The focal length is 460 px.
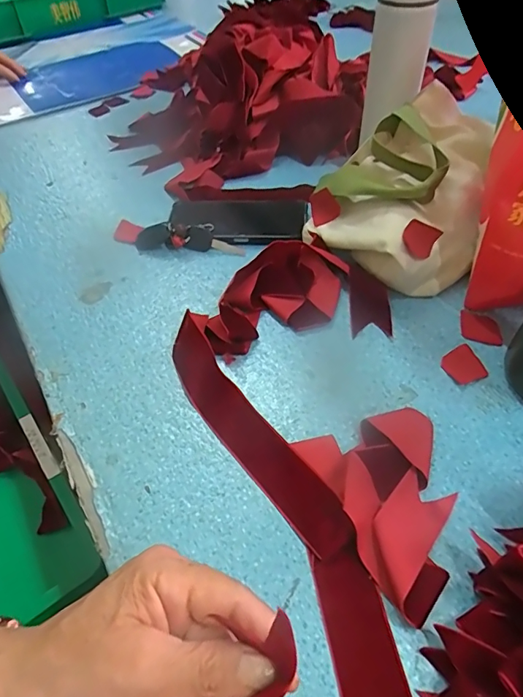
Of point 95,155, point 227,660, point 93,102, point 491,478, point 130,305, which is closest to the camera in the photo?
point 227,660

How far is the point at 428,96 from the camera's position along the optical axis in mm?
507

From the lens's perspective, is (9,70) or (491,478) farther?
(9,70)

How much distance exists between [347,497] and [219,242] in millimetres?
325

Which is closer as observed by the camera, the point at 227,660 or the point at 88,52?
the point at 227,660

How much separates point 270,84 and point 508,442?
575 mm

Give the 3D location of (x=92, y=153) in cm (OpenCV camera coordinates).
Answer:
(-25.7, -29.6, 69.1)

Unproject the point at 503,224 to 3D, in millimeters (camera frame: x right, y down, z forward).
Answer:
(202, -104, 381)

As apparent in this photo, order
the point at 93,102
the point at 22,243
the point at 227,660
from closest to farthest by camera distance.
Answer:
the point at 227,660 < the point at 22,243 < the point at 93,102

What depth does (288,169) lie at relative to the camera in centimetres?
63.8

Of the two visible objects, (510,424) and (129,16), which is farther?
(129,16)

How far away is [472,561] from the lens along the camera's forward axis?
0.297 meters

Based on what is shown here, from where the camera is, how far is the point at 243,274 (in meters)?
0.443

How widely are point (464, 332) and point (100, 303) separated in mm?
358

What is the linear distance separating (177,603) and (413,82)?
1.875 ft

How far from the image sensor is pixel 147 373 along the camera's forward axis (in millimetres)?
405

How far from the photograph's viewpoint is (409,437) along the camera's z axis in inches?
13.65

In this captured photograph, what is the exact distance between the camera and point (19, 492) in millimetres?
606

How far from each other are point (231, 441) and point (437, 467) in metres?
0.157

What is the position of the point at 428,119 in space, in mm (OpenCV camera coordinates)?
(180, -247, 491)

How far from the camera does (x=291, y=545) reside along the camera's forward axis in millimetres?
308

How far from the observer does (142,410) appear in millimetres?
381

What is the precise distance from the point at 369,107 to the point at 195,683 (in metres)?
0.590
